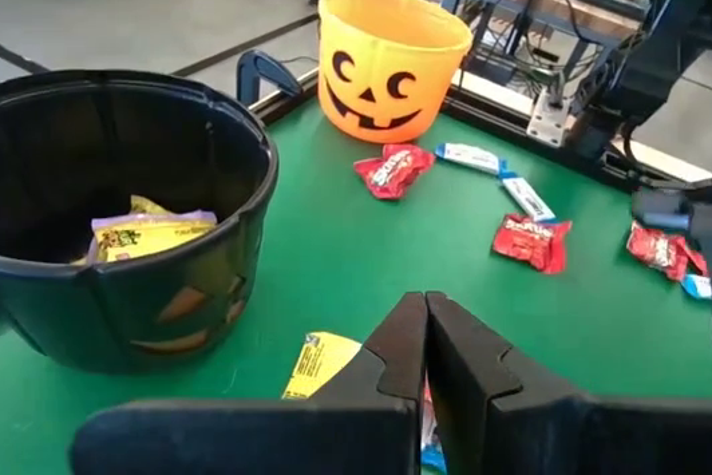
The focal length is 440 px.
To centre the black bucket at (78, 139) in view, should the wrist camera pan right or left? left
Would the yellow packet at (329, 349) need a longer hook than the red packet at (390, 173) to pull it in to the camera? no
If you slide a sheet of paper down over the printed photo from its top edge, which of the yellow packet at (329, 349) or the red packet at (390, 173) gets hidden first? the red packet
If the black bucket at (78, 139) were nudged toward the picture's centre line, which way would it travel, right or left? right
